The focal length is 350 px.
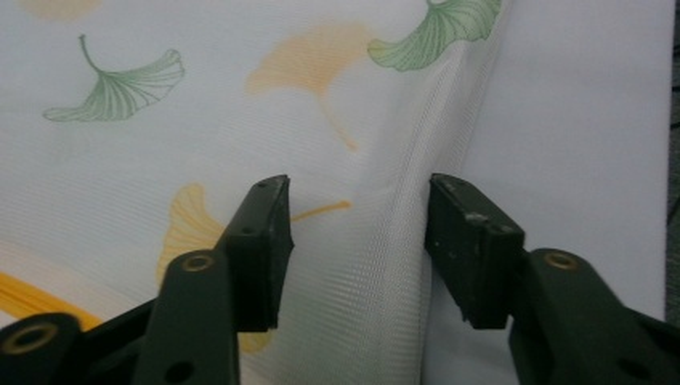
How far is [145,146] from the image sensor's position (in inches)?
5.30

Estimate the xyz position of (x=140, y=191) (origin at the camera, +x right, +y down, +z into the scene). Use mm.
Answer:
(-73, -1, 128)

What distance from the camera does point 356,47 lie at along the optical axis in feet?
0.449

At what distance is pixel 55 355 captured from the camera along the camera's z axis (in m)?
0.052

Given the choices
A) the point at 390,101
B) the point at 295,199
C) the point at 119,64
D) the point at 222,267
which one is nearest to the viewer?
the point at 222,267

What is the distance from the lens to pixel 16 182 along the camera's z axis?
0.137 meters

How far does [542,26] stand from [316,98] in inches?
3.52

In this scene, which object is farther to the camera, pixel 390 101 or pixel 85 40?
pixel 85 40

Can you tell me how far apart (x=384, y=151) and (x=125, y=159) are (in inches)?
3.97

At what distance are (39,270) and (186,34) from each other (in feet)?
0.356

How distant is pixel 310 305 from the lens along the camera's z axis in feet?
0.289

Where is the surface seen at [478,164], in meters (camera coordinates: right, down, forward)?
(0.040, -0.008, 0.099)

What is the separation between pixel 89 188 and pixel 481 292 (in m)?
0.140

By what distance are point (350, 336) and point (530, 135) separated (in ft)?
0.272

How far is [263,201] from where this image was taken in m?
0.083

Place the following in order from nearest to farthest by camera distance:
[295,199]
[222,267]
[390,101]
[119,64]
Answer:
[222,267], [295,199], [390,101], [119,64]

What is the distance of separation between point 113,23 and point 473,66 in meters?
0.160

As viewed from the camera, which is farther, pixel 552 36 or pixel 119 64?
pixel 119 64

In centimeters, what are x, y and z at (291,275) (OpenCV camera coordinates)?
(-1.3, 2.2, 9.2)

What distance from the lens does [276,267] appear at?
0.251ft

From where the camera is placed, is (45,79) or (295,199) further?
(45,79)

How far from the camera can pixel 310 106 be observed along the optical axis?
13.1 centimetres

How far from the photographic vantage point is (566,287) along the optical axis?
6.1cm
